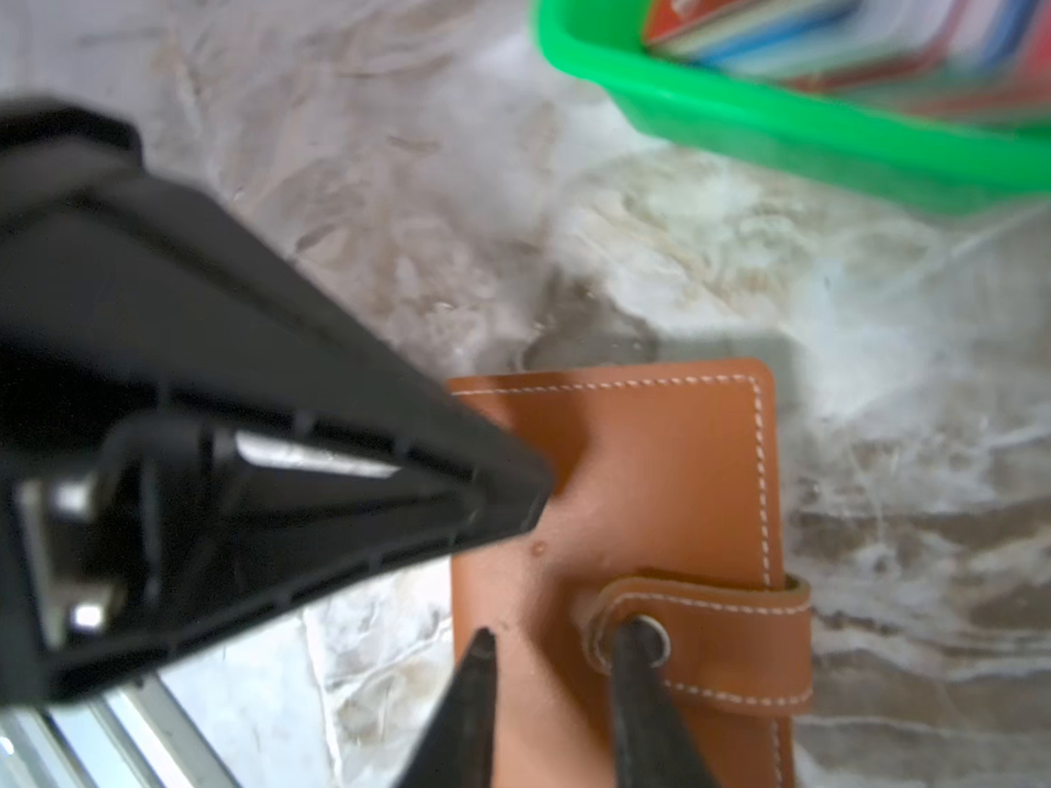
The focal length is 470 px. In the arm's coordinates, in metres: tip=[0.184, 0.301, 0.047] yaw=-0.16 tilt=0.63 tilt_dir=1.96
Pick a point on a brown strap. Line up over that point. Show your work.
Brown strap: at (740, 633)
Where the gripper would land: (564, 631)
Gap right in the picture ~ 0.037 m
Gap up in the picture ~ 0.006 m
Picture right, in the arm's axes = (cos(yaw), sin(yaw)) = (cos(-0.16), sin(-0.16)) = (0.987, -0.159)
Picture up, in the arm's axes = (-sin(yaw), cos(yaw)) = (0.159, 0.987)
Move = gap right * picture right + gap up * picture up = 0.037 * (0.987, -0.159) + 0.006 * (0.159, 0.987) = (0.037, 0.000) m
Target = tip + move = (0.184, 0.301) + (0.037, 0.000) = (0.221, 0.301) m
Length of the move = sqrt(0.037**2 + 0.000**2) = 0.037 m
Lined up before the move (within 0.02 m)? 0.037 >= 0.02, so no
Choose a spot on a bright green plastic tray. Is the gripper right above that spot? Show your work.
Bright green plastic tray: at (946, 168)
Where the gripper would land: (564, 631)
Gap right in the picture ~ 0.064 m
Gap up in the picture ~ 0.076 m
Picture right, in the arm's axes = (cos(yaw), sin(yaw)) = (cos(-0.16), sin(-0.16)) = (0.987, -0.159)
Picture up, in the arm's axes = (-sin(yaw), cos(yaw)) = (0.159, 0.987)
Move = gap right * picture right + gap up * picture up = 0.064 * (0.987, -0.159) + 0.076 * (0.159, 0.987) = (0.075, 0.065) m
Target = tip + move = (0.184, 0.301) + (0.075, 0.065) = (0.259, 0.366) m
Length of the move = sqrt(0.075**2 + 0.065**2) = 0.099 m
Lined up (within 0.02 m)? 0.099 >= 0.02, so no
